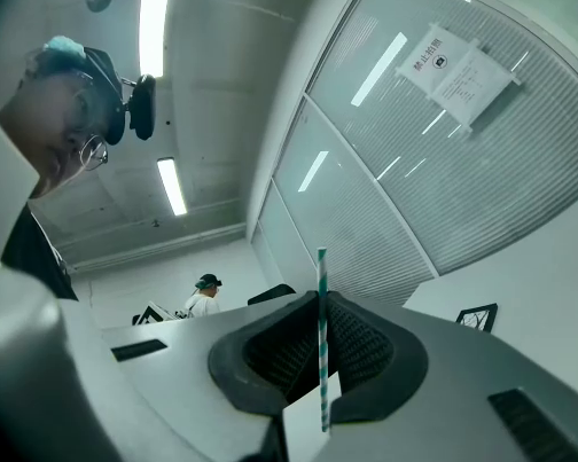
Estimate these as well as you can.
Does point column 280, row 87 or point column 364, row 153 sit farther from the camera? Reply in plain English. Answer: My answer is point column 280, row 87.
Estimate the distance between the camera and point column 302, row 179. Report lengths in metres. Reply in plain English. Answer: 1.61 m.
Find the depth of point column 338, row 240. Report lengths in metres. Reply in plain English. Answer: 1.38 m or so.
Give me the depth of point column 265, row 78. Report lengths in metres. Reply in plain English. Answer: Around 1.70 m.
